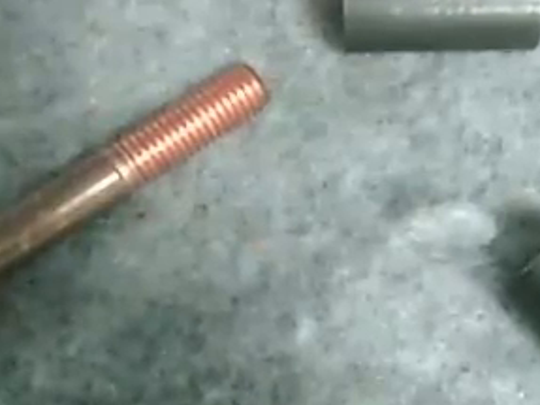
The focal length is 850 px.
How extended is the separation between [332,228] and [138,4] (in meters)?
0.056

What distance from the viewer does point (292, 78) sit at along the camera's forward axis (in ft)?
0.515

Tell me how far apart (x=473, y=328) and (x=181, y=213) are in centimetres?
5.5

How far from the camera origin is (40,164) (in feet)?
0.513

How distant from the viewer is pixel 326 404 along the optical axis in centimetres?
14.0

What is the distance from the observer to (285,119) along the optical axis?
0.508 ft

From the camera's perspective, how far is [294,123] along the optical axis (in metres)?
0.155

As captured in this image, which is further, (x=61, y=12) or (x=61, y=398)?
(x=61, y=12)

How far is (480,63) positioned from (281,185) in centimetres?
4.2

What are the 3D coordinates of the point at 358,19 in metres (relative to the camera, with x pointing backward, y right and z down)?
(-0.147, 0.015, -0.031)

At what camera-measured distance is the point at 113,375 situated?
144mm

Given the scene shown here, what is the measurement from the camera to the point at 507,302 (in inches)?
5.58

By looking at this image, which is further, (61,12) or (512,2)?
(61,12)

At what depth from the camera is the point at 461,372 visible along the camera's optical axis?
0.457 ft

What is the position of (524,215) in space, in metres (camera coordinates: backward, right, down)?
(-0.146, 0.044, 0.002)

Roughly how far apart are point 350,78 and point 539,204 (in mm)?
41

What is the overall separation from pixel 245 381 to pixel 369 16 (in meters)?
0.065

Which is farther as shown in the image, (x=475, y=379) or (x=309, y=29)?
(x=309, y=29)

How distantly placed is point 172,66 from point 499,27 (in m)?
0.059

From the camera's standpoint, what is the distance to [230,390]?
142 millimetres

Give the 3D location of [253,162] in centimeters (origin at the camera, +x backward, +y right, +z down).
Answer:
(-15.3, -0.3, -0.7)
